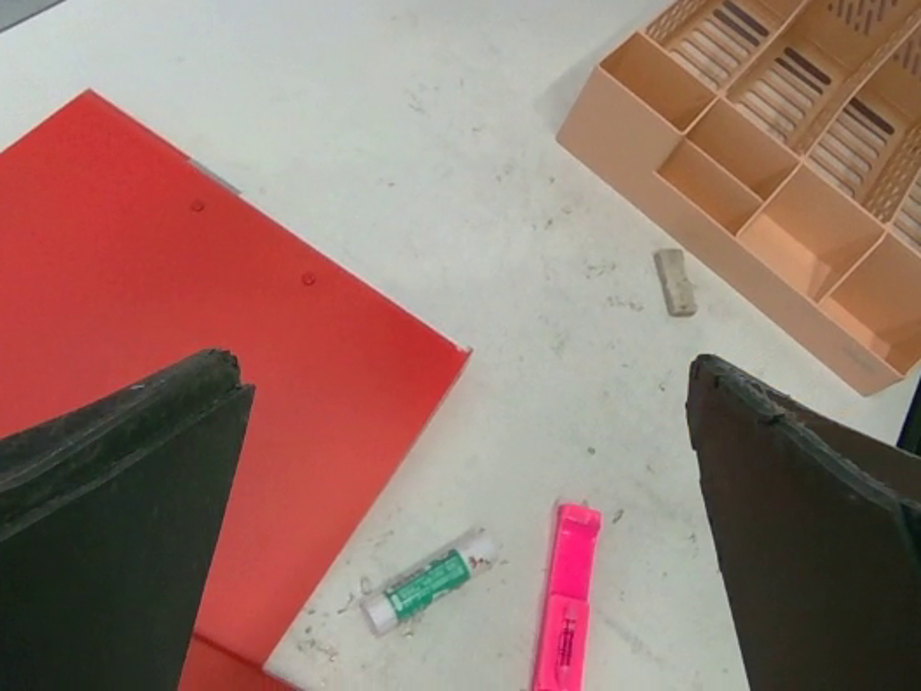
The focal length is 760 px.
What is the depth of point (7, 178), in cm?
46.5
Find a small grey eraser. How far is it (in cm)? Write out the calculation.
Pixel: (679, 297)
Edges: (667, 250), (684, 316)
Apparent size = √((684 - 667)² + (316 - 250)²) = 68 px
Real size ≈ 5.5 cm
Distance from the camera = focal length × real size / apparent size = 760 × 5.5 / 68 = 61.5 cm
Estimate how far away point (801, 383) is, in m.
0.587
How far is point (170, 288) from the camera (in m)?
0.464
